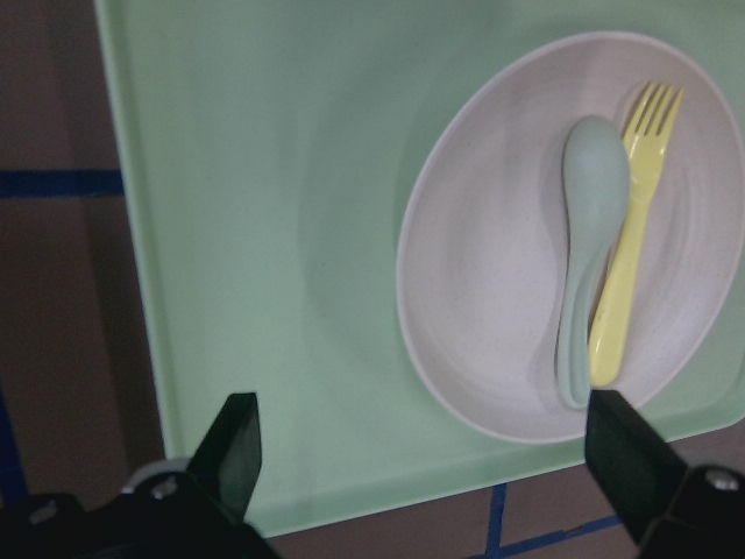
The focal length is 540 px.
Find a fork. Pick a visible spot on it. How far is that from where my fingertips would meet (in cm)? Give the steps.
Where the fingertips would meet: at (421, 409), depth ≈ 15.9 cm
Fork: at (650, 125), depth ≈ 27.3 cm
Forward = object depth - fingertip depth = 27.3 - 15.9 = 11.4 cm
Right of the fingertips ≈ 12.3 cm
Down from the fingertips ≈ -11.5 cm
Distance = √(forward² + right² + down²) = √(11.4² + 12.3² + (-11.5)²) = 20.3 cm
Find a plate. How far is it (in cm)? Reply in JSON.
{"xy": [482, 243], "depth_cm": 27.2}
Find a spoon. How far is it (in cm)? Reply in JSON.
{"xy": [596, 162], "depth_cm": 26.6}
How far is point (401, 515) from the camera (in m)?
0.309
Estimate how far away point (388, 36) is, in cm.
22.7
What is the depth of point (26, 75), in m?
0.189
